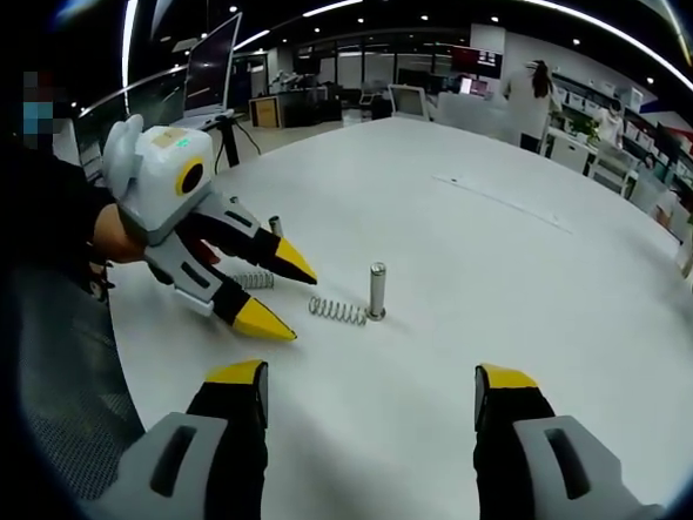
Input: What's the camera depth reading for point (x=422, y=321)?
Output: 0.212 meters.
Input: What's the camera depth reading for point (x=367, y=176)?
Output: 0.454 meters.
Input: What's the camera depth reading for point (x=436, y=279)?
Output: 0.249 meters.
Input: What's the camera depth reading for point (x=417, y=292)?
Output: 0.238 meters.
Input: What's the camera depth reading for point (x=282, y=223)?
Output: 0.344 meters.
